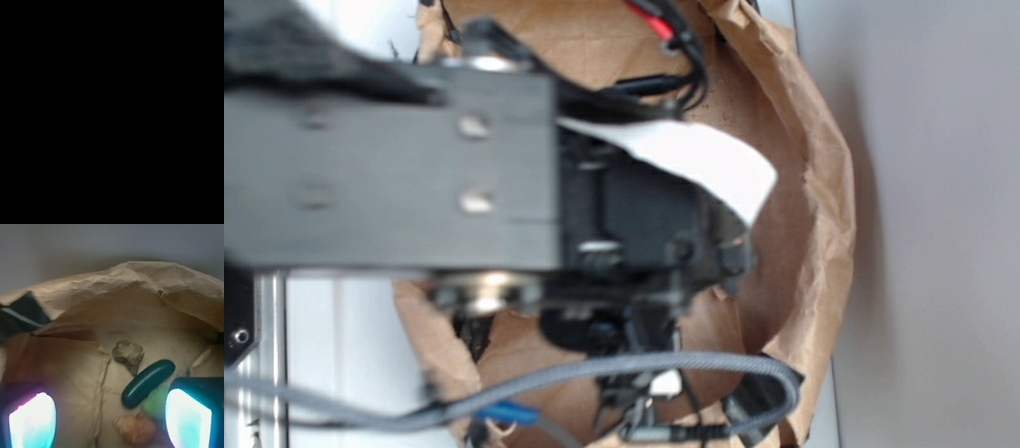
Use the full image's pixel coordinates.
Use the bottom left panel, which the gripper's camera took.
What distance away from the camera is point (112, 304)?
172mm

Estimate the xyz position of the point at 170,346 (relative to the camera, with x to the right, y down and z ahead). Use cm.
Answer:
(7.5, 1.4, 20.1)

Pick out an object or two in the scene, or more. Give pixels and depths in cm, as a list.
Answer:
- orange shell (136, 428): 15.0 cm
- brown paper bag (158, 285): 11.9 cm
- pale green ball (157, 403): 15.6 cm
- plastic pickle (148, 382): 16.6 cm

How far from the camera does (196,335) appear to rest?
7.96 inches

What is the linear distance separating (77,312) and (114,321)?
0.157ft

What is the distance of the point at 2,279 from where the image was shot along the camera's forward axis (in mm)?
170

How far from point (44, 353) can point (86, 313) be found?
0.07 metres

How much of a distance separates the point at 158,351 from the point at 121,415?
89 mm

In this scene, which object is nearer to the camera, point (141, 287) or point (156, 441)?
point (141, 287)

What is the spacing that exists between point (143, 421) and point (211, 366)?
0.356 ft

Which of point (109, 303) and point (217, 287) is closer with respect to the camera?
point (217, 287)

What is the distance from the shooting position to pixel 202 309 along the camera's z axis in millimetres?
146

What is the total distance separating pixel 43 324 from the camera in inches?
3.76

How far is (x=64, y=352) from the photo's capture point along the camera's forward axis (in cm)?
18.7

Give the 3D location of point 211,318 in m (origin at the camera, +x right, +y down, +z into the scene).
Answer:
(0.098, -0.018, 0.150)

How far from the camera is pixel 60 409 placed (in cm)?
16.8

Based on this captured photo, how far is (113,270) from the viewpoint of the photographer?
0.340ft
